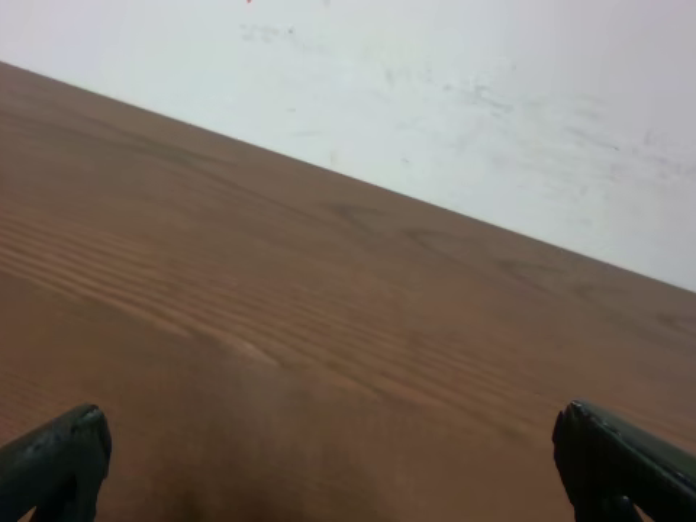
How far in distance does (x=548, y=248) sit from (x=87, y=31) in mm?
633

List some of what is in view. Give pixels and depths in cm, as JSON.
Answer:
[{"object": "white wall", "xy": [448, 87], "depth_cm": 53.9}]

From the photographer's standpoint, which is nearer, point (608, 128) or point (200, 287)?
point (200, 287)

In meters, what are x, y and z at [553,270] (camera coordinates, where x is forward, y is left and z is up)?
(0.563, -0.242, -0.011)

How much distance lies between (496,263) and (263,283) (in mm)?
280

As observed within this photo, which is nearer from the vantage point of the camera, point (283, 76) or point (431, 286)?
point (431, 286)

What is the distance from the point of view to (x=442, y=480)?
28.3 cm

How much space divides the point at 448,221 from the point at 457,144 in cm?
9.3

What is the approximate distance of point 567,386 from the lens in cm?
39.2

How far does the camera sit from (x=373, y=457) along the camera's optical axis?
0.282 metres

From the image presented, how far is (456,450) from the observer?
304 mm

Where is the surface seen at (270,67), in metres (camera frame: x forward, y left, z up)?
(0.553, 0.092, 0.228)

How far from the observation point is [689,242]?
0.600m

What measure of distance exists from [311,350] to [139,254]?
0.518 feet

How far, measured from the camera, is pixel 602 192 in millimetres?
580

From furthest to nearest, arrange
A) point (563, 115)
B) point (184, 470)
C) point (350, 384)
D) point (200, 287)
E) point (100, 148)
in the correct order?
point (563, 115) → point (100, 148) → point (200, 287) → point (350, 384) → point (184, 470)

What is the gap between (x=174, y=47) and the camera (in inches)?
21.81

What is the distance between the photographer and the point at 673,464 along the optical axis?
71 millimetres
